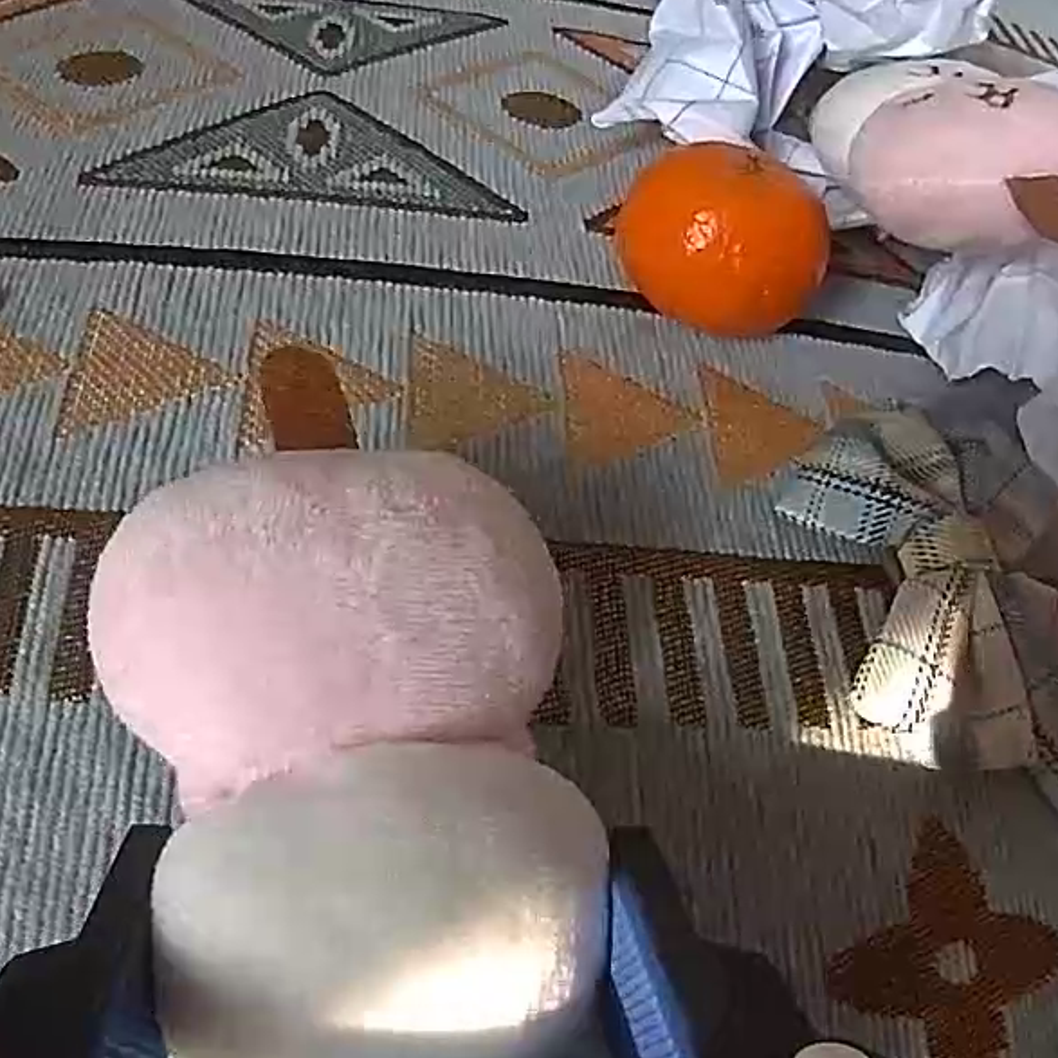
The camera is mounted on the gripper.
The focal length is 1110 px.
Next, the distance between the pink plush at (298, 608) and the orange at (718, 233).
11.3 cm
What size is the pink plush at (298, 608) along its longest edge?
5.2 cm
How wide does the pink plush at (298, 608) measure?
3.3 cm
depth of the pink plush at (298, 608)
11.4 cm
